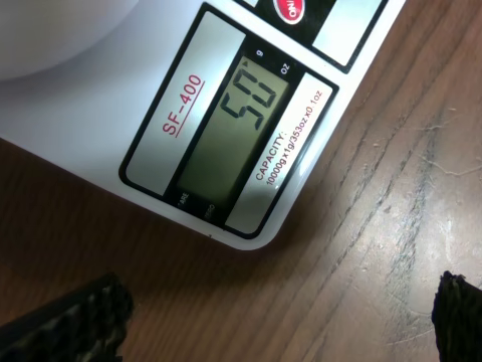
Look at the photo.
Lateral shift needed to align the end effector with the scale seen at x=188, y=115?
Roughly 34 mm to the left for the scale seen at x=188, y=115.

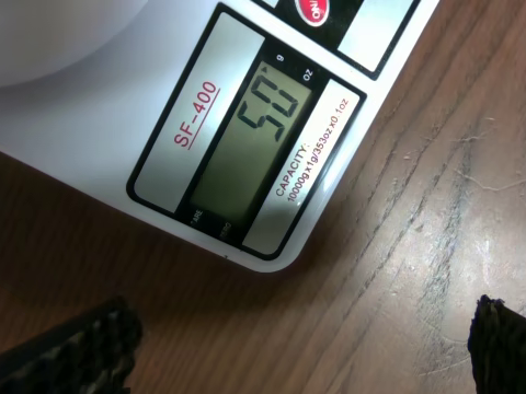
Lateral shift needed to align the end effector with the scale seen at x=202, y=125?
Roughly 34 mm to the left for the scale seen at x=202, y=125.

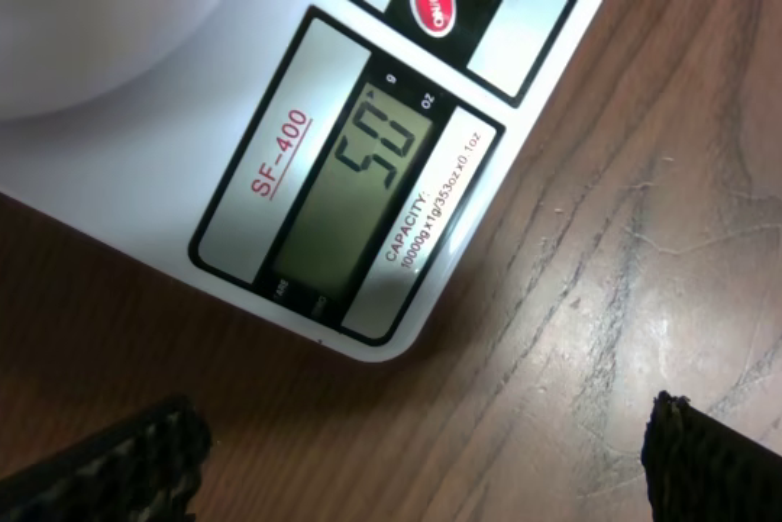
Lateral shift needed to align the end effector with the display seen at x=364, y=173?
Roughly 16 mm to the left for the display seen at x=364, y=173.

